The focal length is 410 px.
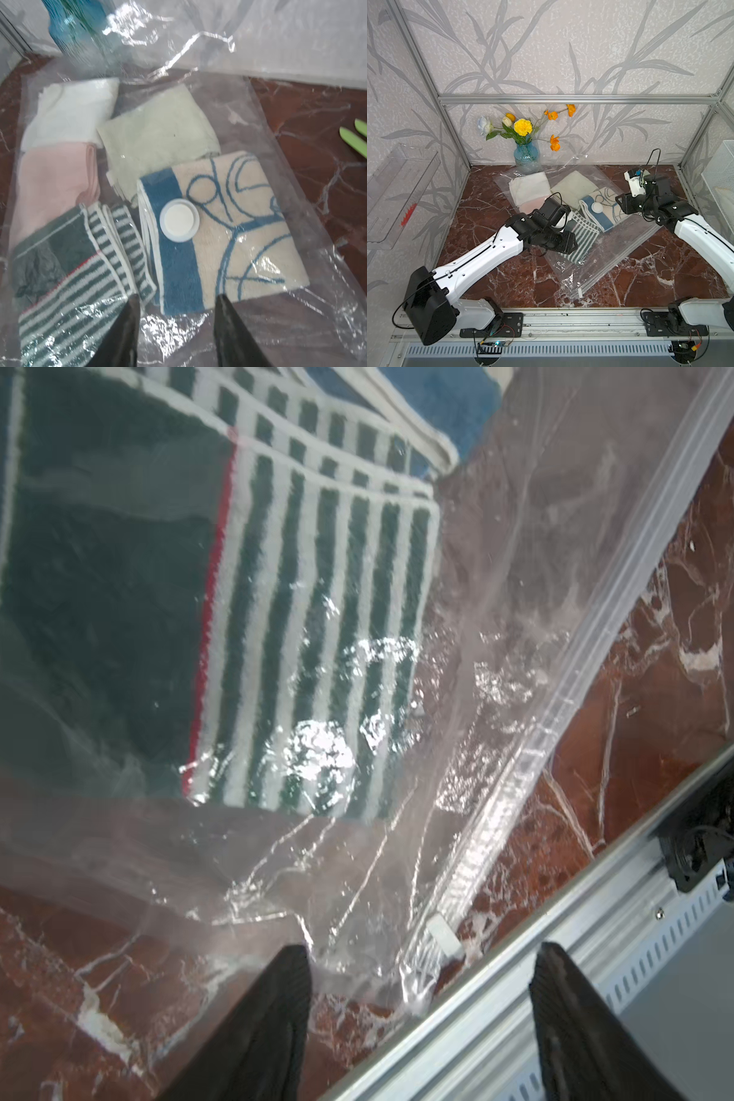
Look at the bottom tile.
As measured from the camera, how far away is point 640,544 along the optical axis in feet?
1.004

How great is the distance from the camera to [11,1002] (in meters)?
0.211

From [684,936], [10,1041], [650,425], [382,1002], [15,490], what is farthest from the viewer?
[684,936]

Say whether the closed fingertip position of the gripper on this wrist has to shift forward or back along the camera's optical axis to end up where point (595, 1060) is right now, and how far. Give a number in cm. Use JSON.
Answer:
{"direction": "back", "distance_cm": 3.6}

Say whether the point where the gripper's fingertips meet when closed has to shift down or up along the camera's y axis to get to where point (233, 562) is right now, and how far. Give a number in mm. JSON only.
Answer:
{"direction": "up", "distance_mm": 112}

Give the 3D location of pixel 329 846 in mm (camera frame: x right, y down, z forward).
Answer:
(-20, 62, 247)

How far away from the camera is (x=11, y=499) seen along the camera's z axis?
0.471 ft

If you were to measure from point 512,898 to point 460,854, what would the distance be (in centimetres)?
5.8

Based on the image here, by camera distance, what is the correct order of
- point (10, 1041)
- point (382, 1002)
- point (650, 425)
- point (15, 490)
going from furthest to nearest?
point (650, 425), point (382, 1002), point (10, 1041), point (15, 490)

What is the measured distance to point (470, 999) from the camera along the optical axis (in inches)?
11.28

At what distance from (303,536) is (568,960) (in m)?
0.168

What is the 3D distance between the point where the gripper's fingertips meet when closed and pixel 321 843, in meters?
0.156

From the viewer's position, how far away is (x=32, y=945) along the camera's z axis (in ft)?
0.695

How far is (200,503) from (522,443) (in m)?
0.225

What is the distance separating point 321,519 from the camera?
0.585 ft

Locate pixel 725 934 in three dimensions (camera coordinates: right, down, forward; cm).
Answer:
(36.7, 19.3, 37.4)

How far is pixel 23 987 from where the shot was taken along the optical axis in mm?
212

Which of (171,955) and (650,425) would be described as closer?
(171,955)

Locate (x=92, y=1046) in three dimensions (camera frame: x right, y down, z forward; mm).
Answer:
(-132, 143, 222)

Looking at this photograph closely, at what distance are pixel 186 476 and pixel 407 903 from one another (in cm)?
23.7

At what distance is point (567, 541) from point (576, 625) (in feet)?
0.186

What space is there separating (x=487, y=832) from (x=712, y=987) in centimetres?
32.9

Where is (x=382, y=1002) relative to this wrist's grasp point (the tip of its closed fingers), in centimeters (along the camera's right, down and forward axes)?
(-0.1, 11.2, 17.2)

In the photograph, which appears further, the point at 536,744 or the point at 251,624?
the point at 536,744

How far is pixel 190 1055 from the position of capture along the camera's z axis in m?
0.235

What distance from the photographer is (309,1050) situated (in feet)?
0.834

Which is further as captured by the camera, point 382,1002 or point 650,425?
point 650,425
